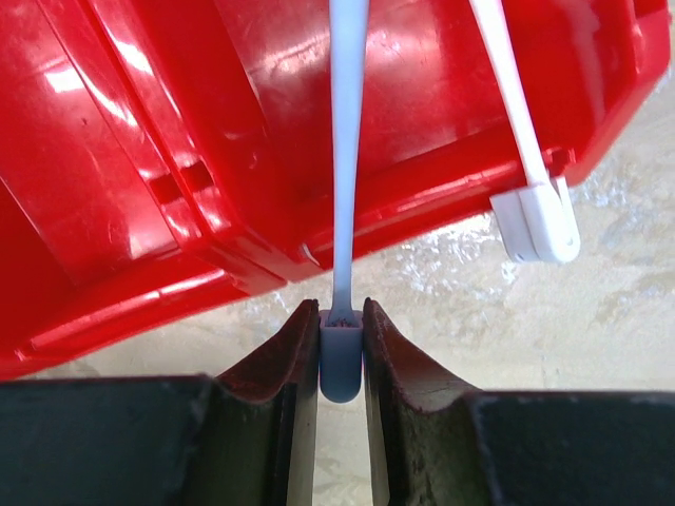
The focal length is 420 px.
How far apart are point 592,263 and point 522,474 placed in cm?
20.2

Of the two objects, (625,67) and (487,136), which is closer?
(625,67)

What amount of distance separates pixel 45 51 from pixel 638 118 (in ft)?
0.806

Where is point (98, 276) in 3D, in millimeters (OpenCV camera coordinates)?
(-120, 8, 200)

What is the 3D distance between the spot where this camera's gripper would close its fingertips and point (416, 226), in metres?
0.042

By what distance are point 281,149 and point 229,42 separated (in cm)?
4.4

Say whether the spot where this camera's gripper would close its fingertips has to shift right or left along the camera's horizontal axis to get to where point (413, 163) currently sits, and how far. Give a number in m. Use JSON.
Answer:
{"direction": "right", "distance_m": 0.029}

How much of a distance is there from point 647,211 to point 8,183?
0.953 ft

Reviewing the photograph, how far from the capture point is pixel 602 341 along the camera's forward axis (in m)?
0.216

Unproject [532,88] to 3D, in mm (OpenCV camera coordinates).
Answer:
(63, -58, 138)

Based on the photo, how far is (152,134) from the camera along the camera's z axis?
0.101 meters

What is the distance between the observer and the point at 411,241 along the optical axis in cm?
19.7

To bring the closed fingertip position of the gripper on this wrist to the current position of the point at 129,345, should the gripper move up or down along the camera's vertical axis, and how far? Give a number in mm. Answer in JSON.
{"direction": "down", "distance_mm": 28}

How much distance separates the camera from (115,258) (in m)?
0.198

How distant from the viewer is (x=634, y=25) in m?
0.093

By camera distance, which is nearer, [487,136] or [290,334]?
[290,334]

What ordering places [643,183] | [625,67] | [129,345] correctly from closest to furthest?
[625,67]
[643,183]
[129,345]

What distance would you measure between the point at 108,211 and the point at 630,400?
0.208 m

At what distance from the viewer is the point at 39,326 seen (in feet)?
0.560

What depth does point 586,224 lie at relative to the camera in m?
0.192

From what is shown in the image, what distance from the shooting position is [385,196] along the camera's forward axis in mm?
150

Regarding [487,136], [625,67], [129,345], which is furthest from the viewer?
[129,345]

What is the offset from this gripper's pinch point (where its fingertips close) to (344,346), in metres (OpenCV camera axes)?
(0.001, 0.008, -0.025)

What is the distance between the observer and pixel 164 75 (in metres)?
0.097

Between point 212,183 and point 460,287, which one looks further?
point 460,287

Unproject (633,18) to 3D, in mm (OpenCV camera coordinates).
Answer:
(65, -54, 92)

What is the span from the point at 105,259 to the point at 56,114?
6.7 cm
